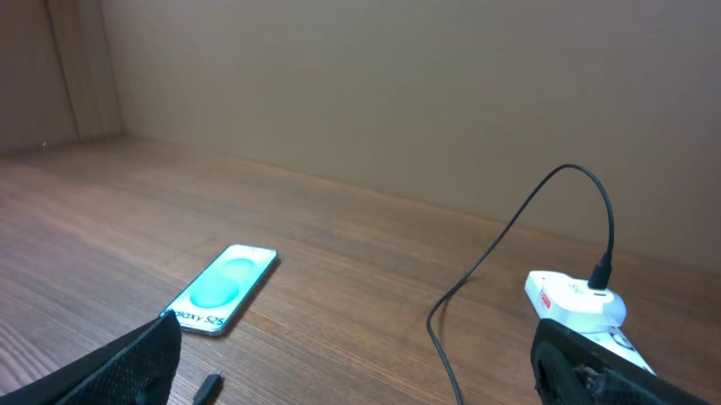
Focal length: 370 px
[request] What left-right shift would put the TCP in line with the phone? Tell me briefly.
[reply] Close to 0.153 m left.
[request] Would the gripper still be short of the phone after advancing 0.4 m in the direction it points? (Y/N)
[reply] N.
